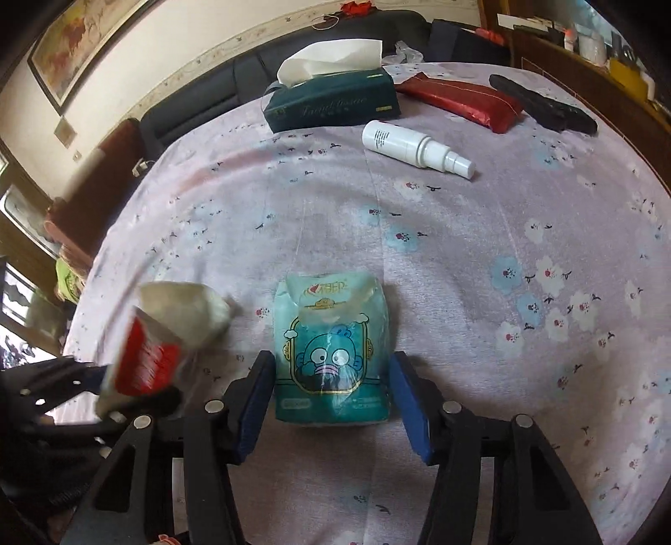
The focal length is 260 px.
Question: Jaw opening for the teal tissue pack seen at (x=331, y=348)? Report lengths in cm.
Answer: 5.6cm

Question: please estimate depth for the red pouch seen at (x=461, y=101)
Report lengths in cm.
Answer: 20.1cm

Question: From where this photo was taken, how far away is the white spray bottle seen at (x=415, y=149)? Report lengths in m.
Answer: 0.167m

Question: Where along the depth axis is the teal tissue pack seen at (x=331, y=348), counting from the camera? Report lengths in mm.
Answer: 114mm

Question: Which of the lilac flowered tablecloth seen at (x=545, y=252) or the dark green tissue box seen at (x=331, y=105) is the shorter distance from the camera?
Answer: The lilac flowered tablecloth

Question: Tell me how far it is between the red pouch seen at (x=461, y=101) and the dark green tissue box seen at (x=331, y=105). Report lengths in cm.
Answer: 14.7cm

